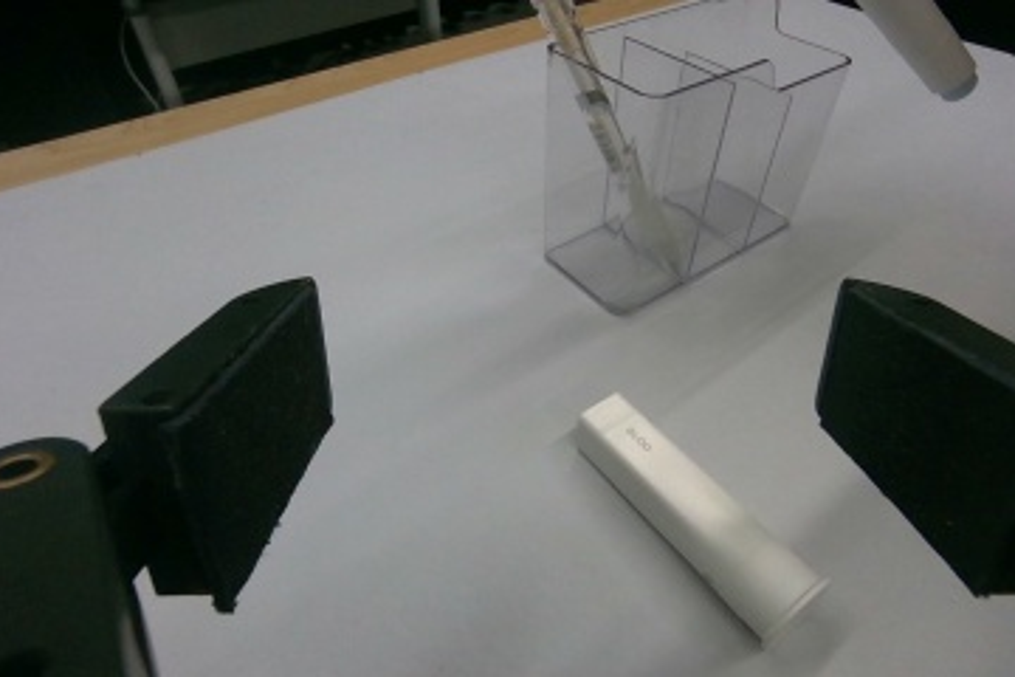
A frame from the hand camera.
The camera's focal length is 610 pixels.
width of the cap near (x=700, y=514)? Roughly is fine. Write numbers in words. -> Twenty-four millimetres
Find the distance between the cap near (x=700, y=514) and the camera. Roughly is fine. Write numbers in words. -> One hundred eighty-six millimetres
What's the real length of the cap near (x=700, y=514), longest dimension? Roughly is fine. Write numbers in words. -> Eighty-seven millimetres
